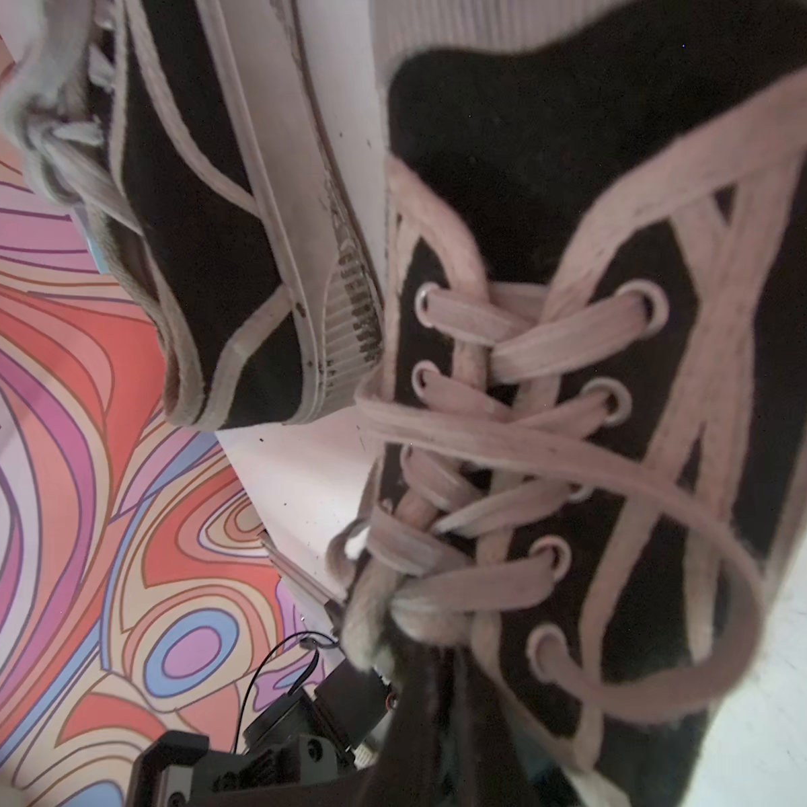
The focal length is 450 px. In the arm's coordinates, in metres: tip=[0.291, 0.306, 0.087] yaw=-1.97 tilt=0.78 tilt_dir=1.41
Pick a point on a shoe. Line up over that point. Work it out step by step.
Shoe: at (526, 175)
Going straight down, the gripper lands at: (631, 465)
Offset right in the image ≈ -0.018 m
Offset up in the image ≈ 0.081 m
Image right, in the arm's axes = (cos(yaw), sin(yaw)) = (cos(-1.97), sin(-1.97)) = (-0.389, -0.921)
Image up, in the arm's axes = (-sin(yaw), cos(yaw)) = (0.921, -0.389)
Move = offset right * image right + offset up * image up = -0.018 * (-0.389, -0.921) + 0.081 * (0.921, -0.389) = (0.082, -0.015) m
New position = tip + move = (0.291, 0.306) + (0.082, -0.015) = (0.373, 0.291) m
Length of the move = sqrt(0.082^2 + (-0.015)^2) = 0.083 m
Lined up before the move (within 0.02 m)? 0.083 >= 0.02, so no
